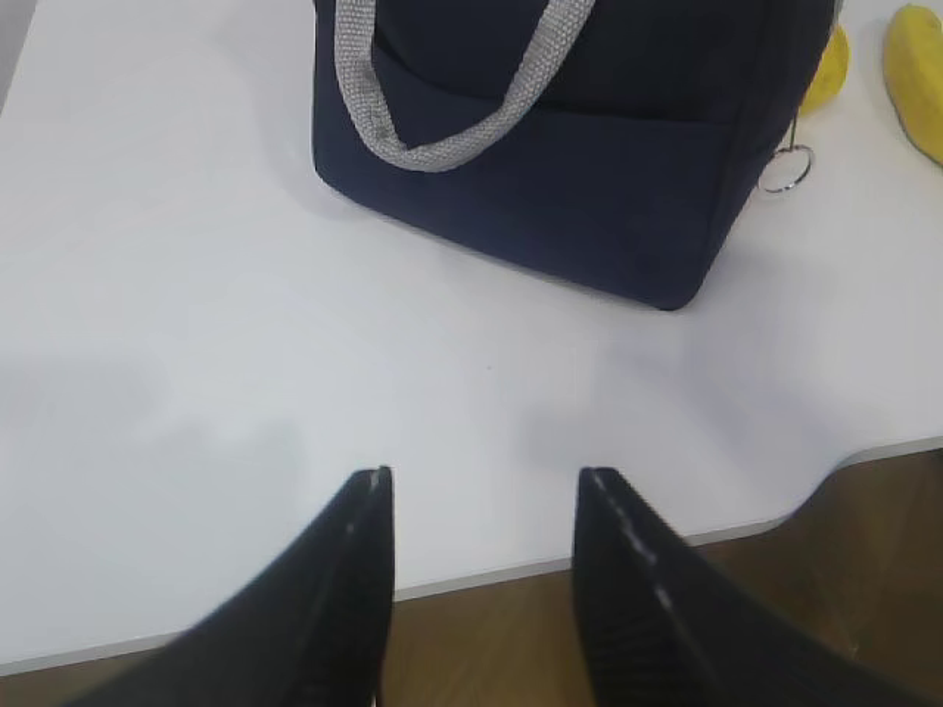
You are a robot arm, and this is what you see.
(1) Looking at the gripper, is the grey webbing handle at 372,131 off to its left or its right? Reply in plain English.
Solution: Left, that's it.
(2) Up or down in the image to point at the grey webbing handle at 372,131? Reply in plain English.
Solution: Direction: up.
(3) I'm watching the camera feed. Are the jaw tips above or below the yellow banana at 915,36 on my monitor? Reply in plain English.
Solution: In the picture, the jaw tips are below the yellow banana at 915,36.
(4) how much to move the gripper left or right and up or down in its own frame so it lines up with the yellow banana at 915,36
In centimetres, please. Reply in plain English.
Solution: Move 25 cm right and 8 cm up.
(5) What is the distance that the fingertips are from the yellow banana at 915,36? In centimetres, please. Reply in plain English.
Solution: It's 45 cm.
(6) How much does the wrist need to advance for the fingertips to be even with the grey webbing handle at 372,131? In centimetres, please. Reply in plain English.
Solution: It's 19 cm.
